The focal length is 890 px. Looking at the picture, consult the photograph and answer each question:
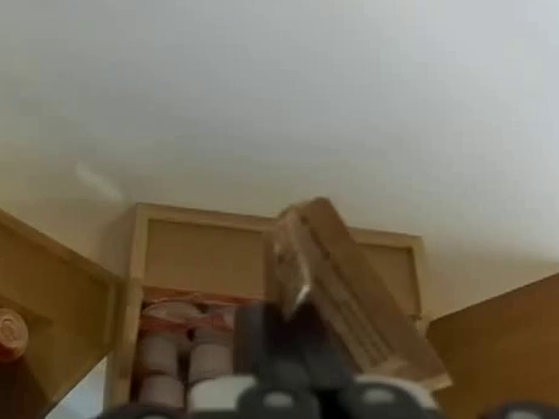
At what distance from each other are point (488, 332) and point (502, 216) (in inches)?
3.63

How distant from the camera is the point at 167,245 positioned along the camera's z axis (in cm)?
48.0

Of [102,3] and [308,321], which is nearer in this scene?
[308,321]

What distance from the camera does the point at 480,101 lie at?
431 millimetres

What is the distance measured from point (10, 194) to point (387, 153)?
20.1 centimetres

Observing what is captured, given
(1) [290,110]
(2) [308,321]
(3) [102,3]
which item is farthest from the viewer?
(1) [290,110]

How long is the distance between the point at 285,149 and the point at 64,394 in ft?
0.678

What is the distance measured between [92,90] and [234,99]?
0.219 feet

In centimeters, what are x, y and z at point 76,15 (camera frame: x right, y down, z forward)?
(-8.6, -8.3, 37.4)

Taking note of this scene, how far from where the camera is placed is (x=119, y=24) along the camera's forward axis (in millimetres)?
380

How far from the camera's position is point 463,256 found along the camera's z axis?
53.4cm

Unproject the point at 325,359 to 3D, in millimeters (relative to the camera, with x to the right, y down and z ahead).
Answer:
(7, 24, 145)

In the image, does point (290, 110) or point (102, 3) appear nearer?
point (102, 3)

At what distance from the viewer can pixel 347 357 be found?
0.489ft

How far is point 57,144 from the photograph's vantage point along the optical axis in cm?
44.2

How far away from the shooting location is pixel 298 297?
16.3 cm

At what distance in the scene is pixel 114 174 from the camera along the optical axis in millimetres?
465

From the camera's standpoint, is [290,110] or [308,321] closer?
[308,321]

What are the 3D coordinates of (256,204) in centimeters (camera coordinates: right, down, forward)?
(-1.4, -0.3, 49.2)

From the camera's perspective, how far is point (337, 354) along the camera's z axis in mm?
147

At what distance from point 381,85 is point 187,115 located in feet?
0.296

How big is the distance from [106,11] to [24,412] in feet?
0.907

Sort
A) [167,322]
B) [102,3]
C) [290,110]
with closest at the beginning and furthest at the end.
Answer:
[102,3] < [290,110] < [167,322]
